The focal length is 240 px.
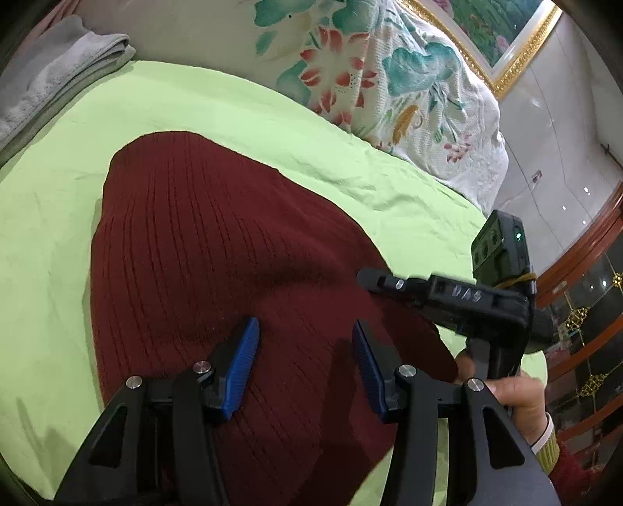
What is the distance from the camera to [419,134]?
1.839ft

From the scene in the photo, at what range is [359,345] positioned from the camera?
10.4 cm

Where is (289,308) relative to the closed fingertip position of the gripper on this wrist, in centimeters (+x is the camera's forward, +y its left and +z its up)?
(0.7, 1.0, 0.8)

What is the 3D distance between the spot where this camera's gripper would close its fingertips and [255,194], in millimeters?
108

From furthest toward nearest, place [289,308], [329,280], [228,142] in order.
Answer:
[228,142] → [329,280] → [289,308]

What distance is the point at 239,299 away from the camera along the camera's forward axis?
125mm

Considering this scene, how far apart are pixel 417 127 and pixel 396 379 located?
0.685 metres

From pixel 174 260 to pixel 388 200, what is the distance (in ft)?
1.378

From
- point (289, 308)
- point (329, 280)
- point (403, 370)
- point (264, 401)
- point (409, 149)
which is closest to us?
point (403, 370)

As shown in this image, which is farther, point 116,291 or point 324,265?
point 324,265

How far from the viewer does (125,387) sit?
0.186ft

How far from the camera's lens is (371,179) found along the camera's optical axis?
442 millimetres

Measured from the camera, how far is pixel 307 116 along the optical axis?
0.429m

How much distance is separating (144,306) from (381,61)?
594 millimetres

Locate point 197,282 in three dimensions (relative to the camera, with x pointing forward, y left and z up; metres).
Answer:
(0.116, 0.057, -0.011)

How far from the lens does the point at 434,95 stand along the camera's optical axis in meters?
0.481

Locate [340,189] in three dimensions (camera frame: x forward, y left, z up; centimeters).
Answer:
(38.6, -5.7, 12.0)

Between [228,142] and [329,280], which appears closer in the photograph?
[329,280]

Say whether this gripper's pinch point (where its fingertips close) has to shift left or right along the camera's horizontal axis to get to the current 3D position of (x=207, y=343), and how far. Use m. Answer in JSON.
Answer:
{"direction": "left", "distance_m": 0.048}

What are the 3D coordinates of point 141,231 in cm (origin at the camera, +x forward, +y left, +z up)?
(10.9, 9.0, 1.7)

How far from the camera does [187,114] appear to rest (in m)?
0.264

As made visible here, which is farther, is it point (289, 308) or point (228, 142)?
point (228, 142)

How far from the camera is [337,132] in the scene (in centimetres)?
47.5

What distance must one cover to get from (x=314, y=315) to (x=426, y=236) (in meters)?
0.393

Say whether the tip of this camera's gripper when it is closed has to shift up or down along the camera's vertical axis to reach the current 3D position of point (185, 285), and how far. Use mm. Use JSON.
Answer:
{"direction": "up", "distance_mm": 23}

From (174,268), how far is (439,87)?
749 mm

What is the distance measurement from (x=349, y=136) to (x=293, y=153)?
0.745ft
